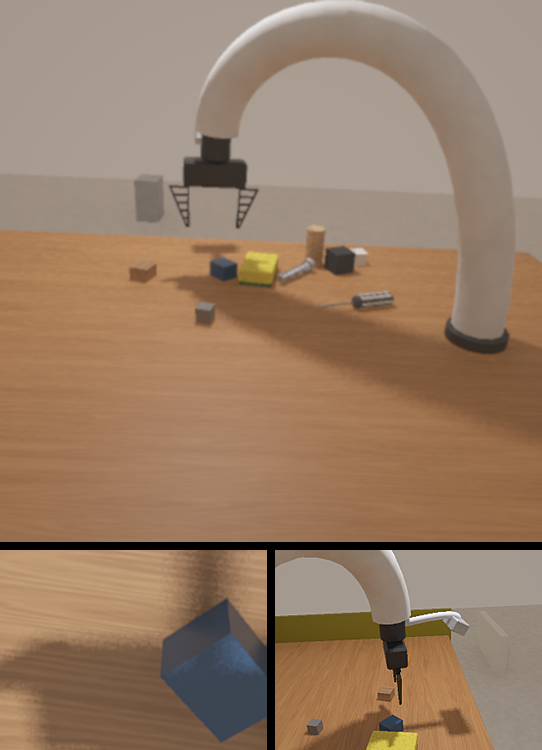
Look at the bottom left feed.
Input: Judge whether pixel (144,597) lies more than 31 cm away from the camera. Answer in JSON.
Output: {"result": false}
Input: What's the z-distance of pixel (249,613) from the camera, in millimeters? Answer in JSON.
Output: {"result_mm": 243}
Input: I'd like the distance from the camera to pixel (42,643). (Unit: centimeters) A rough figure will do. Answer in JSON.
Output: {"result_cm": 26}
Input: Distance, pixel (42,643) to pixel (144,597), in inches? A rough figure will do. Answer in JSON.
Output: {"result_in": 2}
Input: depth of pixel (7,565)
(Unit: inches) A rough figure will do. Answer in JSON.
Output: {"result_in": 9}
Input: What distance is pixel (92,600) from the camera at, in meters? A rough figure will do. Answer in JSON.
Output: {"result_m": 0.25}
